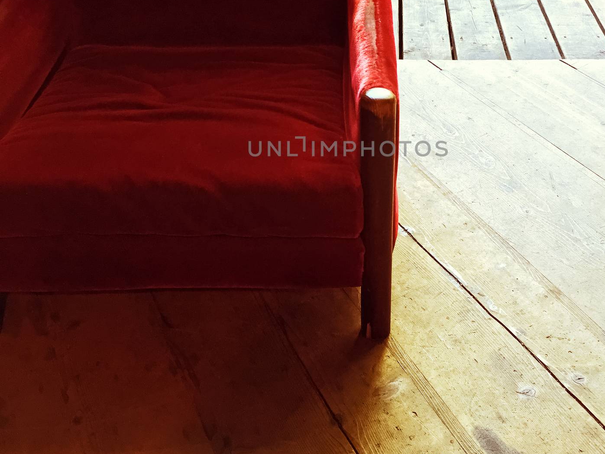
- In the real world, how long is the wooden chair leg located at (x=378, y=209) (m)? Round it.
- Estimated 0.5 m.
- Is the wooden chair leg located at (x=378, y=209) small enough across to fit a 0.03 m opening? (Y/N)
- N.
